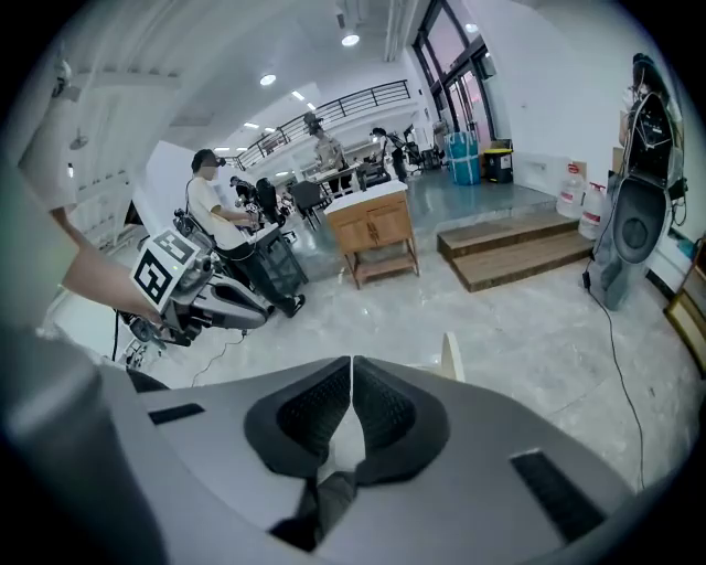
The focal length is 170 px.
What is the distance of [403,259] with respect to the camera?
1.47 m

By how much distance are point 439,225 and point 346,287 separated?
1092 millimetres

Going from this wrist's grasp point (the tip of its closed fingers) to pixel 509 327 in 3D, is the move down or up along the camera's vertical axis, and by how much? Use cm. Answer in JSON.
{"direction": "down", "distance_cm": 23.2}

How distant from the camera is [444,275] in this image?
132.2 centimetres

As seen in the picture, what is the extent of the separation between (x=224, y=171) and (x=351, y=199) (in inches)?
191.27

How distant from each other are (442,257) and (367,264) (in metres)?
0.73

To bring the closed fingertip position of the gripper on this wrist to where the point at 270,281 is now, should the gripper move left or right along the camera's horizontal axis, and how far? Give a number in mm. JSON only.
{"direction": "left", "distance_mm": 719}

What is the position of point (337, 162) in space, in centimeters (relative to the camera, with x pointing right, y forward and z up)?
(-29.5, 234.6, 186.3)

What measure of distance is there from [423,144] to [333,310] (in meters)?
6.68

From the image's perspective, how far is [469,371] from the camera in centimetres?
71.1

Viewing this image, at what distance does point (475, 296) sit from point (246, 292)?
1312 millimetres

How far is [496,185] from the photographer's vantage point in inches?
74.77

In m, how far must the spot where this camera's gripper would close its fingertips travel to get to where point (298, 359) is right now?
1.24

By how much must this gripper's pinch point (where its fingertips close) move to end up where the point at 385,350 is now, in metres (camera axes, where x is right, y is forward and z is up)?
(0.194, 0.888, -0.387)

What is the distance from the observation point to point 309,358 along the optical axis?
112.8 cm

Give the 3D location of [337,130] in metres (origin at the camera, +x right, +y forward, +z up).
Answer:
(-0.641, 4.666, 5.164)

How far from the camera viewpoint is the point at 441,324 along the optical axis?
3.247ft

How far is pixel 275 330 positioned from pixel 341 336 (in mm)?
733

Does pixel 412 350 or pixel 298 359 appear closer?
pixel 412 350

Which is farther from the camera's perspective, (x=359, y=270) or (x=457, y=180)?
(x=457, y=180)

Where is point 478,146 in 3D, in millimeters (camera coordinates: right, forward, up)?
(1969, 1901, 2149)

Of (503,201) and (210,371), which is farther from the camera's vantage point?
(503,201)

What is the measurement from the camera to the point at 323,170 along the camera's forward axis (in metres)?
2.44

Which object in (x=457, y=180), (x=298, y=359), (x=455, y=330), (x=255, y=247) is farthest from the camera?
(x=457, y=180)

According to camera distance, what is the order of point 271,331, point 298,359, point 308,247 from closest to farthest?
point 298,359 < point 271,331 < point 308,247

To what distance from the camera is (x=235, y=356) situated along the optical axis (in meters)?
1.34

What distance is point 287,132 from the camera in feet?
15.11
